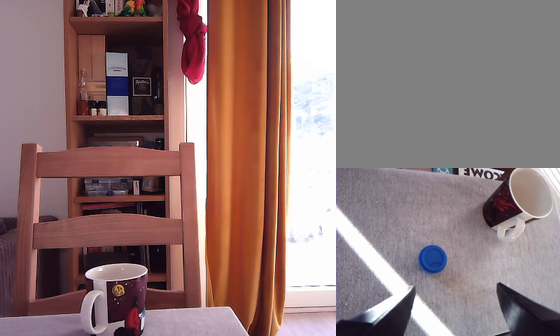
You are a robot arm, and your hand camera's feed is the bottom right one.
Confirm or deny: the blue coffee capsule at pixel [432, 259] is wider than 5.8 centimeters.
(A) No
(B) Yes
A
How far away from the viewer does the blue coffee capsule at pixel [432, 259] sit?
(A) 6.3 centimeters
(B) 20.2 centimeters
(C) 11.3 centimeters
B
